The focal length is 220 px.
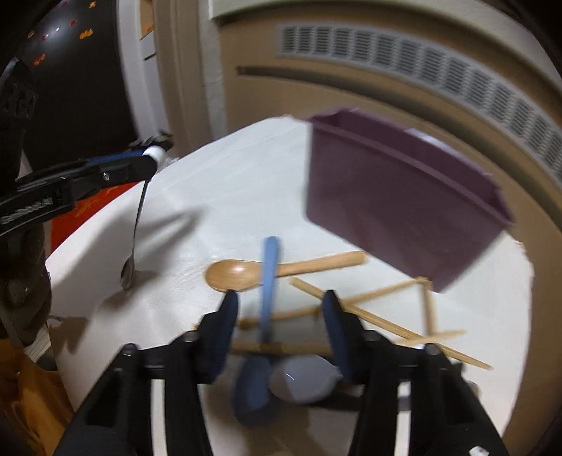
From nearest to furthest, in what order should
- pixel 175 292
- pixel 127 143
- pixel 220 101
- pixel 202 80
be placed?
pixel 175 292
pixel 202 80
pixel 220 101
pixel 127 143

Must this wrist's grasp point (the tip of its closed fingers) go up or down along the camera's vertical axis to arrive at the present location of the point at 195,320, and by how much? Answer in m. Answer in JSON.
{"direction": "down", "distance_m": 0.030}

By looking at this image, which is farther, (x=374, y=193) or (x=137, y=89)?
(x=137, y=89)

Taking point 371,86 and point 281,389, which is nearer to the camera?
point 281,389

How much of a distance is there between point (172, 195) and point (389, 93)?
354 millimetres

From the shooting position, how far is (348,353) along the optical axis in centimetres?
7.0

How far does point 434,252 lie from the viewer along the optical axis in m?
0.14

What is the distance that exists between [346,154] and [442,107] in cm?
22.9

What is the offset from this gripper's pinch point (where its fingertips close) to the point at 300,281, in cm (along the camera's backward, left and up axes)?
(-4.9, -1.6, 0.0)

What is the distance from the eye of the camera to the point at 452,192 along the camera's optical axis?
0.11 meters

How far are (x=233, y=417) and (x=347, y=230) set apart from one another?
0.18m

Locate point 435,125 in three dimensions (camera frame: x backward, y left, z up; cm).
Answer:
(-23.0, -23.4, 17.0)

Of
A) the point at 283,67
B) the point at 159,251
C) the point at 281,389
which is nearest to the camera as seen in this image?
the point at 281,389

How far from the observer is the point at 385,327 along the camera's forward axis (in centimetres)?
15.1

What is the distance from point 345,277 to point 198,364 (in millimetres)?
147

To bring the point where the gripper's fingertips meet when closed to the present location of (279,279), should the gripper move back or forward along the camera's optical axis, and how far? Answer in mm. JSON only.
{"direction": "forward", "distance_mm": 53}

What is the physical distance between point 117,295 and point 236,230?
14.2 cm

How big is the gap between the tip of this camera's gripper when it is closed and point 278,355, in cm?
4.8

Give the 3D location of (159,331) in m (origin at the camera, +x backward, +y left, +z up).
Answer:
(-0.147, 0.099, -0.078)

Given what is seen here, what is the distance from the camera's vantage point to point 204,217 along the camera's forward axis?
0.749 feet

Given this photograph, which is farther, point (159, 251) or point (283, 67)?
point (283, 67)

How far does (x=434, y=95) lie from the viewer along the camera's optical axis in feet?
0.64

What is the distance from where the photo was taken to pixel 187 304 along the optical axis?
0.16 meters

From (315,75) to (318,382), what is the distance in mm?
440

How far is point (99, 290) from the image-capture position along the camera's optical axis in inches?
6.43

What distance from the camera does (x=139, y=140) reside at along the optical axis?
4.373 ft

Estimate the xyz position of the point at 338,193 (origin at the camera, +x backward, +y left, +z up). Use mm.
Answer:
(-172, -49, 37)
